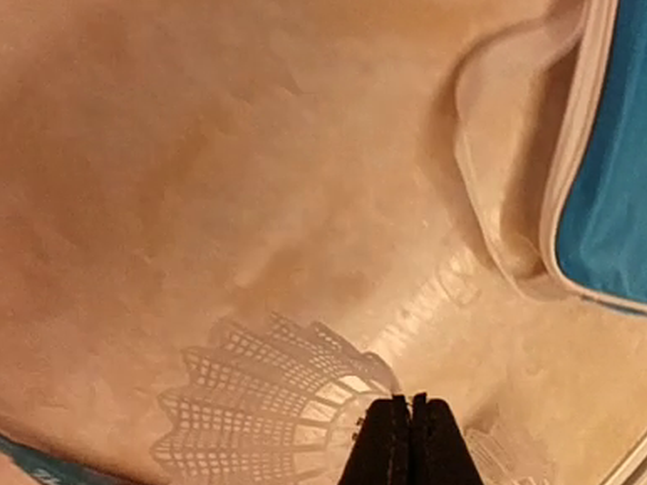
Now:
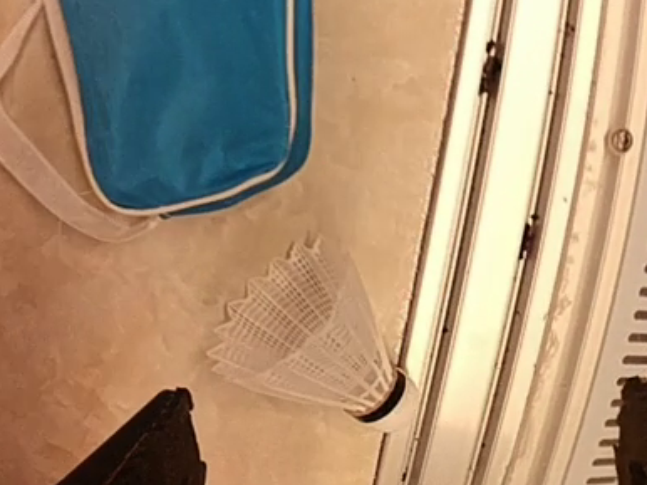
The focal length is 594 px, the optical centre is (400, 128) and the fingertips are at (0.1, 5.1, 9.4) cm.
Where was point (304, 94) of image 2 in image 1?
out of view
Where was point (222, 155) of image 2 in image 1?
out of view
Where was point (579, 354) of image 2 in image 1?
out of view
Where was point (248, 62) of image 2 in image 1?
out of view
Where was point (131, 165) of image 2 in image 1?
[606, 246]
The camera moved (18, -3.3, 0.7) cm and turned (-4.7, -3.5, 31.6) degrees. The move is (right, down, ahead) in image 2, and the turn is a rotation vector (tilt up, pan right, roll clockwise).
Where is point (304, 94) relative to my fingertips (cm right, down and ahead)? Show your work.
In image 1: out of view, so can't triangulate
Estimated depth: about 19.5 cm
Right of the camera = (x - centre x) * depth / focal length = (304 - 400) * 19.5 / 594 = -3.2 cm
Down from the camera = (y - centre y) * depth / focal length = (94 - 128) * 19.5 / 594 = -1.1 cm
From the fingertips = (right, down, depth) - fingertips = (-3.2, -1.1, 19.5) - (0.1, 5.1, 9.4) = (-3.3, -6.2, 10.1) cm
Is that point where the fingertips would close? no
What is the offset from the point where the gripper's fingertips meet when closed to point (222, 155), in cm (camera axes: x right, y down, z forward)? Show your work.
In image 1: out of view, so can't triangulate
Estimated depth: about 18.9 cm
Right of the camera: about -5.9 cm
Down from the camera: about 0.9 cm
From the fingertips = (right, down, depth) - fingertips = (-5.9, 0.9, 18.9) - (0.1, 5.1, 9.4) = (-6.0, -4.2, 9.5) cm
Is that point where the fingertips would close? no
